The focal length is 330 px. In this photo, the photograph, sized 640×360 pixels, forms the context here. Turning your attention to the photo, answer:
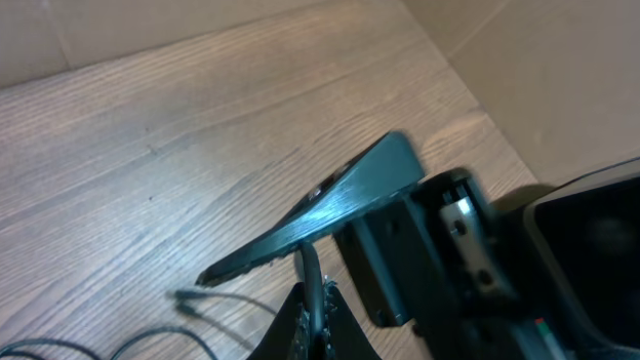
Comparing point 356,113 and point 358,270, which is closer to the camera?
point 358,270

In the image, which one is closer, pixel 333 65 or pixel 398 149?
pixel 398 149

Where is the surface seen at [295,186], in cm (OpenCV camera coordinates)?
(-3.9, 1.0, 54.7)

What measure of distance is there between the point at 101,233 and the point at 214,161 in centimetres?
17.5

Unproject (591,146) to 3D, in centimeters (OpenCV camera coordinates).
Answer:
(57.2, -7.1, 69.6)

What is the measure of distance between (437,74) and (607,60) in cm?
31.5

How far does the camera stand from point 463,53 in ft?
2.634

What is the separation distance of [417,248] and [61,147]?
483 millimetres

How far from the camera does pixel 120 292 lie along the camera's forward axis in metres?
0.402

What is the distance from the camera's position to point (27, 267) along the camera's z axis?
37.6 cm

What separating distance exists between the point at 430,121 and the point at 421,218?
63.8 cm

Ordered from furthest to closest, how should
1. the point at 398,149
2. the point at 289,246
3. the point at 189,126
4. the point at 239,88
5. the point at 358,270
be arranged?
the point at 239,88 > the point at 189,126 > the point at 358,270 > the point at 398,149 > the point at 289,246

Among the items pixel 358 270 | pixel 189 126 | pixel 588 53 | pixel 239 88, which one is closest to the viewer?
pixel 358 270

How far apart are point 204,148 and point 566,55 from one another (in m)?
0.708

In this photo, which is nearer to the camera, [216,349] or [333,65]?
[216,349]

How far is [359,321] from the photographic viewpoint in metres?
0.509

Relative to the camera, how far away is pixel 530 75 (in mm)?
717

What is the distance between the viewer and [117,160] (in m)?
0.453

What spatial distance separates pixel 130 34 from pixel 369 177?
0.512 meters

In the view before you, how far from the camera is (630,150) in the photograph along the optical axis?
25.68 inches

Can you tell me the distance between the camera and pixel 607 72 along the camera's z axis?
0.621 m

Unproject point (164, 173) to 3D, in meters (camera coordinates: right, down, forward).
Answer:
(-0.220, -0.009, 0.472)

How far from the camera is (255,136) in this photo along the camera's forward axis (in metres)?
0.550
